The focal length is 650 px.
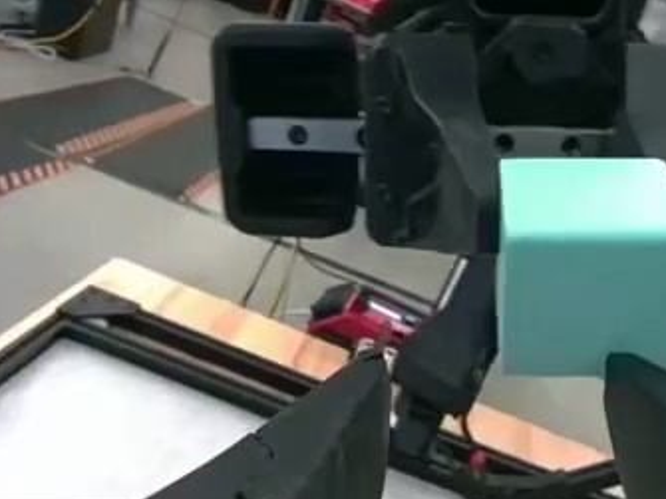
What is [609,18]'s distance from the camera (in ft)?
0.608

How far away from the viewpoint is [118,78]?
13.091ft

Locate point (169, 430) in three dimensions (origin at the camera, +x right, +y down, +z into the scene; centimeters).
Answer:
(-14.5, 16.6, 61.6)

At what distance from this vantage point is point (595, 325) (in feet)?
0.307

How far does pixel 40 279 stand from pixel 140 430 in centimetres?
171.0

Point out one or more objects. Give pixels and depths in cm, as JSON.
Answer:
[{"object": "block", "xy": [597, 261], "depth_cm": 8.7}]

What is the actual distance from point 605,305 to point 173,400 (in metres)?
0.608

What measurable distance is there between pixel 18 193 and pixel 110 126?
90.0 cm

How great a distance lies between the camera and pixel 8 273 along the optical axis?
2.131m

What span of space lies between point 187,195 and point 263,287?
71.0cm

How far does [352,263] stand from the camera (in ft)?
9.563

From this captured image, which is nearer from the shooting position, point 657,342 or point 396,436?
point 657,342

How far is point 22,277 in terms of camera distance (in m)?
2.140

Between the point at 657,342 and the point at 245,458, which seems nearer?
the point at 245,458

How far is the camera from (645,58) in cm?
15.3

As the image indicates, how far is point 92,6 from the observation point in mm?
3970

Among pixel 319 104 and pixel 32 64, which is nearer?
pixel 319 104

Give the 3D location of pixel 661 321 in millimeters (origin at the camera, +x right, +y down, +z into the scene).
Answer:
(50, 11, 91)
